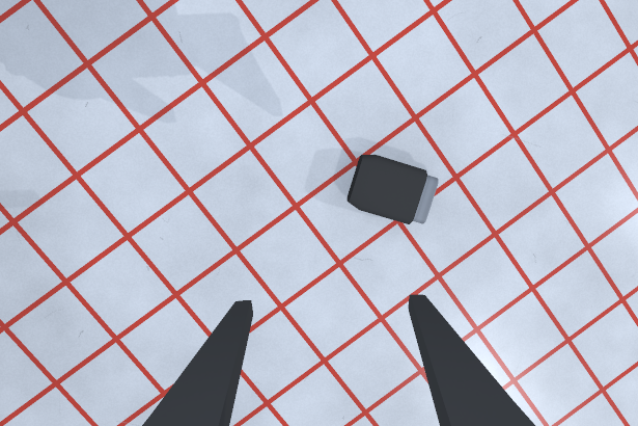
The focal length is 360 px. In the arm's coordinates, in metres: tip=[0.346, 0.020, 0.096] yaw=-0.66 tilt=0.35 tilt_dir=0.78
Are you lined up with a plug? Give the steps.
Plug: at (392, 189)
Going straight down, the gripper lands at: (321, 237)
Error right in the picture ≈ 0.031 m
Error up in the picture ≈ 0.023 m
Picture right, in the arm's axes = (cos(yaw), sin(yaw)) = (cos(-0.66), sin(-0.66)) = (0.790, -0.613)
Picture up, in the arm's axes = (-sin(yaw), cos(yaw)) = (0.613, 0.790)
Move = error right × picture right + error up × picture up = 0.031 × (0.790, -0.613) + 0.023 × (0.613, 0.790) = (0.039, -0.001) m
New position = tip + move = (0.346, 0.020) + (0.039, -0.001) = (0.385, 0.019) m
Distance to move = √(0.039² + (-0.001)²) = 0.039 m
Lined up (within 0.02 m)? 0.039 ≥ 0.02, so no
